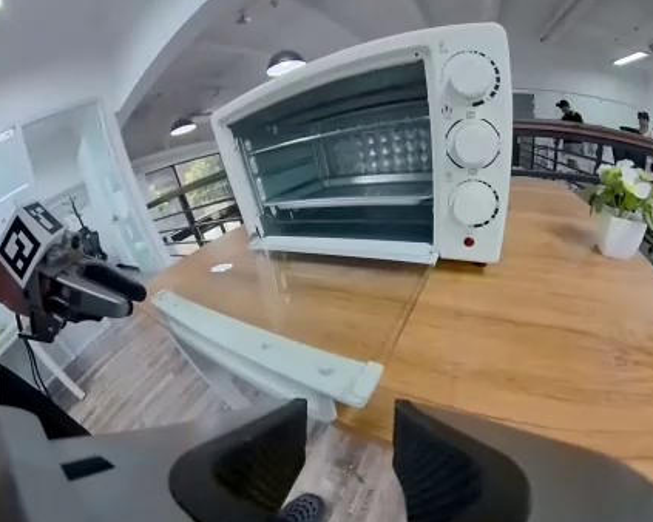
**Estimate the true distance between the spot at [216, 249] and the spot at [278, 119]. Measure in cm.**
around 35.8 cm

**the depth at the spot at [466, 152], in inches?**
around 7.6 in

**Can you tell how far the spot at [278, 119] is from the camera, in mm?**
around 380 mm

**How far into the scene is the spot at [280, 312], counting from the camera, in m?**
around 0.282 m

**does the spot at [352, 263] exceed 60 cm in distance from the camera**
no

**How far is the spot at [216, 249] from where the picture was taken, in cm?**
around 59.0 cm

